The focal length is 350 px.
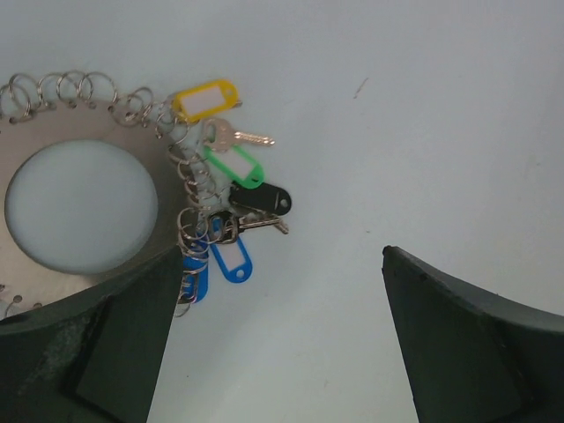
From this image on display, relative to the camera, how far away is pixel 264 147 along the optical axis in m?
0.262

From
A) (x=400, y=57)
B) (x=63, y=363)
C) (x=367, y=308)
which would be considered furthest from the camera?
(x=400, y=57)

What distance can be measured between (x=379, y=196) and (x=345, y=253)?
0.188 feet

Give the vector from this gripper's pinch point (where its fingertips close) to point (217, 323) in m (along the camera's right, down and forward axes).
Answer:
(-0.046, 0.060, 0.093)

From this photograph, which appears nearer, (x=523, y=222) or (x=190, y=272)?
(x=190, y=272)

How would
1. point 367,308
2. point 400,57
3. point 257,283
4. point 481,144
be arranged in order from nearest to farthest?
point 257,283
point 367,308
point 400,57
point 481,144

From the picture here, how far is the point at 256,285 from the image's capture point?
253 mm

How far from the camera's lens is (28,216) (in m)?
0.209

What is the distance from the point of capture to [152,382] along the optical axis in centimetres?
11.6

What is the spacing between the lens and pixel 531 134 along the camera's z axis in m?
0.362

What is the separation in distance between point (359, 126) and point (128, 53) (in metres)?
0.183

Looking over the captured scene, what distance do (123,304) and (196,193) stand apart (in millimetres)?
153

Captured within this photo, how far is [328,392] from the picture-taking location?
266 mm

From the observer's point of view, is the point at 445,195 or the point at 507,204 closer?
the point at 445,195

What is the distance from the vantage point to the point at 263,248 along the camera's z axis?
0.256m

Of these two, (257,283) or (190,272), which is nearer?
(190,272)

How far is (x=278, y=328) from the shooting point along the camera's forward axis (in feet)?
0.841

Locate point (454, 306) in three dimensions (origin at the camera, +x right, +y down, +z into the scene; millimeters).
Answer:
(43, 23, 87)

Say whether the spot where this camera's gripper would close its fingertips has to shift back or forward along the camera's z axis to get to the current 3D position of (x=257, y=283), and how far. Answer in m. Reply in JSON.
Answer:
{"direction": "forward", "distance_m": 0.104}

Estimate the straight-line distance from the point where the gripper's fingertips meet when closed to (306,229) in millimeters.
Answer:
121

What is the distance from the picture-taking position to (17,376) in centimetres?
5.9

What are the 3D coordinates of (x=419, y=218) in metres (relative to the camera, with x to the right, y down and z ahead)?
(0.120, 0.004, 0.305)

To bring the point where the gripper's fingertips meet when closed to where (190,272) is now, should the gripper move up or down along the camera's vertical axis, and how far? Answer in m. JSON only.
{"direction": "down", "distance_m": 0.020}

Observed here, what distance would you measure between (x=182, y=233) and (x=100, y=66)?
0.407ft

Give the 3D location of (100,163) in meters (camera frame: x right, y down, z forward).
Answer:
(-0.121, -0.033, 0.224)

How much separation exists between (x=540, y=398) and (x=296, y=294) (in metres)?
0.206

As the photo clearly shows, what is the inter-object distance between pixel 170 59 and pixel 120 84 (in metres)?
0.039
